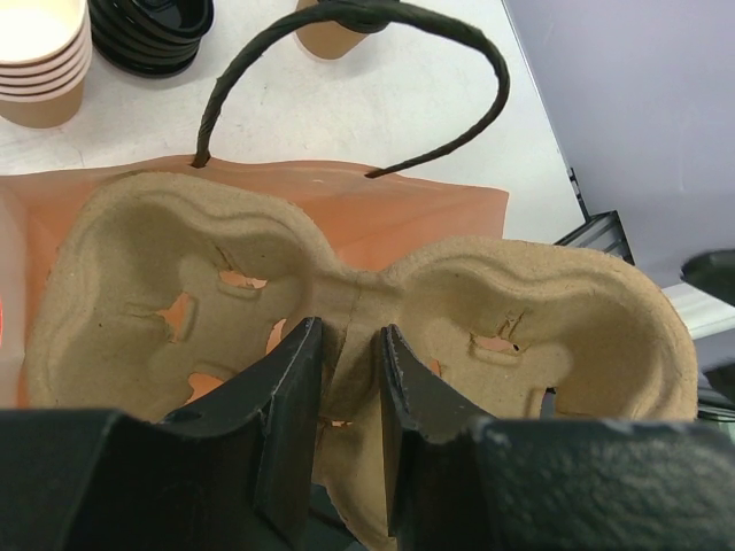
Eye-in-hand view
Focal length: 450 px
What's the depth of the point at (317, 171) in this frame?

Approximately 18.3 in.

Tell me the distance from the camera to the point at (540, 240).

Approximately 24.3 in.

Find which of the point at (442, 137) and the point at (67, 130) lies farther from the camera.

The point at (442, 137).

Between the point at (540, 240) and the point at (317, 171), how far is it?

Approximately 13.1 in.

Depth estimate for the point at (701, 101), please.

Approximately 21.2 in.

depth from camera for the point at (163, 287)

Approximately 6.5 in.

